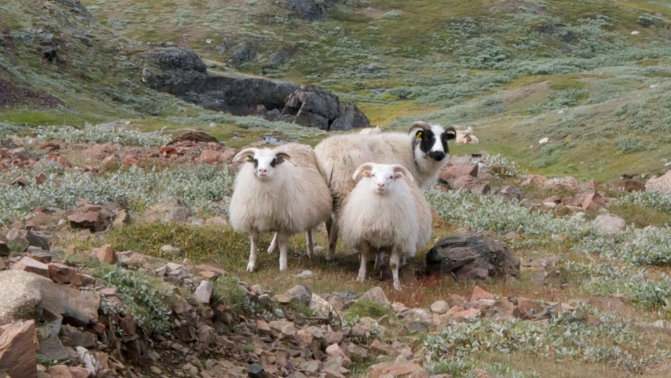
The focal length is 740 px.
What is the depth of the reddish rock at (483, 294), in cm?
1076.6
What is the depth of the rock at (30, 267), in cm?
674.2
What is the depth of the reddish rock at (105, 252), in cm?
925.8
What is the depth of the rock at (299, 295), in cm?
960.9
